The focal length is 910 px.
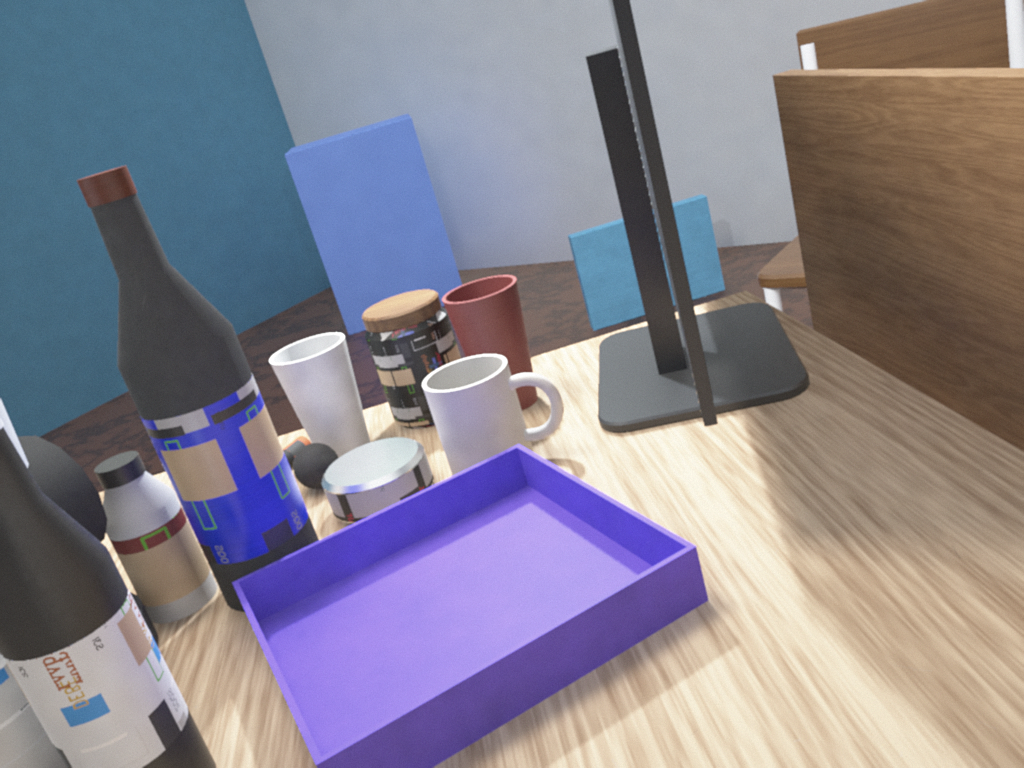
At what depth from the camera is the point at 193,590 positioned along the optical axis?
64.5 cm

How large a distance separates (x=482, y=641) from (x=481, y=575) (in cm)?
6.9

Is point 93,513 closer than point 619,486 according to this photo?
Yes

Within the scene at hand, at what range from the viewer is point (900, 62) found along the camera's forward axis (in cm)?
179.5

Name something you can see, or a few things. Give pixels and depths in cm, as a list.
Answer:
- cup [323, 391]: 79.2 cm
- monitor [728, 334]: 83.2 cm

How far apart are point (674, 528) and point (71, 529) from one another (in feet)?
1.138

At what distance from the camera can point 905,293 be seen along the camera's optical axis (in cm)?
77.9

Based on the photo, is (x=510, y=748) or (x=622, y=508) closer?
(x=510, y=748)

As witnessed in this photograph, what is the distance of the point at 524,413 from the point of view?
818mm

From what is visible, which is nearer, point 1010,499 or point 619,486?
point 1010,499

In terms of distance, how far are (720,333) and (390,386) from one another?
1.014 feet

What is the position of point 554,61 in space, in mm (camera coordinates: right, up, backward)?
(174, 1321, -3719)

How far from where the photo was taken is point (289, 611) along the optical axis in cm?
60.7

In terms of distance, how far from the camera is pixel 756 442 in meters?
0.653

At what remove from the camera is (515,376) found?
0.703 m

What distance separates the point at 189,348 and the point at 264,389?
309.4cm

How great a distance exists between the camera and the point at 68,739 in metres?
0.427

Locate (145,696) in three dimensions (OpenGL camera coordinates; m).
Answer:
(-0.177, -0.151, -0.439)
